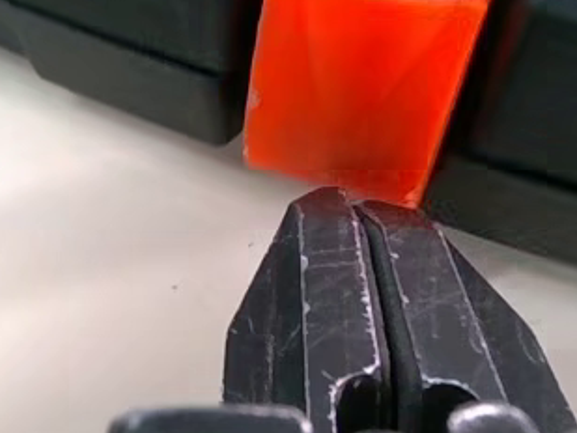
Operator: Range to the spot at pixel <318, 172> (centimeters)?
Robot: 11.2
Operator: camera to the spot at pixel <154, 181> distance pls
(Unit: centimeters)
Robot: 13.7
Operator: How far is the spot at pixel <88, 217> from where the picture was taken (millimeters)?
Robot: 134
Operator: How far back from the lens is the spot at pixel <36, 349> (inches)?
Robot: 4.8
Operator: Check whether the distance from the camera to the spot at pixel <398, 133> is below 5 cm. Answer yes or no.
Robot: no
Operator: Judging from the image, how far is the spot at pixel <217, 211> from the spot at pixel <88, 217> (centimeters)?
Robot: 2.3
